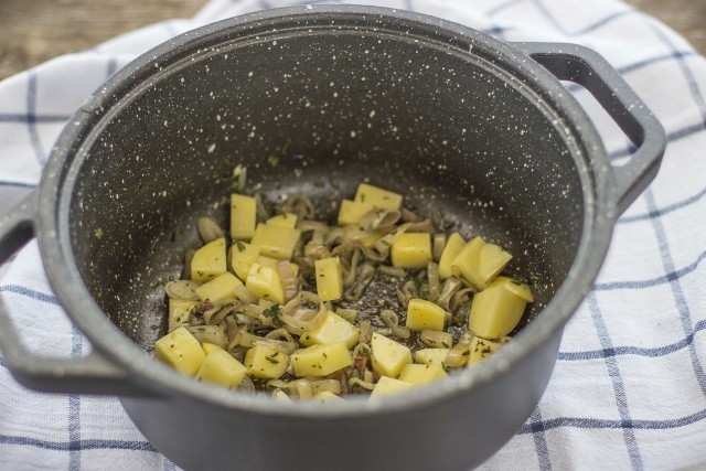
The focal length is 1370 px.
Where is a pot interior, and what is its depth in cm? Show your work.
Pixel: (321, 150)
Edge pixels: (74, 163), (573, 132)
Size in the image = √((573 − 74)² + (163 − 132)²) = 500 px
Physical size ≈ 23.3 cm
Depth = focal length × physical size ÷ size in the image = 1370 × 23.3 ÷ 500 = 63.8 cm
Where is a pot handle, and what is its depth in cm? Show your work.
Pixel: (614, 107)
Edge pixels: (562, 43), (654, 175)
Size in the image = √((654 − 562)² + (175 − 43)²) = 161 px
Physical size ≈ 6.7 cm
Depth = focal length × physical size ÷ size in the image = 1370 × 6.7 ÷ 161 = 57.0 cm
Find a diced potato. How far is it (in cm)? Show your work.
Pixel: (498, 308)
Edge pixels: (474, 333), (522, 284)
Size in the image = √((522 − 474)² + (333 − 284)²) = 69 px
Physical size ≈ 3.1 cm
Depth = focal length × physical size ÷ size in the image = 1370 × 3.1 ÷ 69 = 61.6 cm
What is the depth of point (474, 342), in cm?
59.4
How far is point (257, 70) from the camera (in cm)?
63.8
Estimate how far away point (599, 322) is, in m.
0.638
